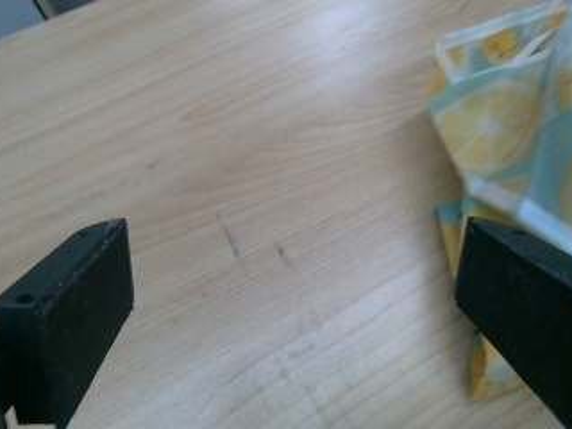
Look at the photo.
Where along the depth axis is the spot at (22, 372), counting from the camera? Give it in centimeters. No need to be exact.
6cm
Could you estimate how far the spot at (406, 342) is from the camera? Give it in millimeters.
178mm
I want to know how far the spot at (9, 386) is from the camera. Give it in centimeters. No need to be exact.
6cm
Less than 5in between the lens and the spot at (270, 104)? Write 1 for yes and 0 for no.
0
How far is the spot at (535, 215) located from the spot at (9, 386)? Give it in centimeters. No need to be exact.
18cm
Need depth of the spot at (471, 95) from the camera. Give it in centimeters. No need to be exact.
19cm
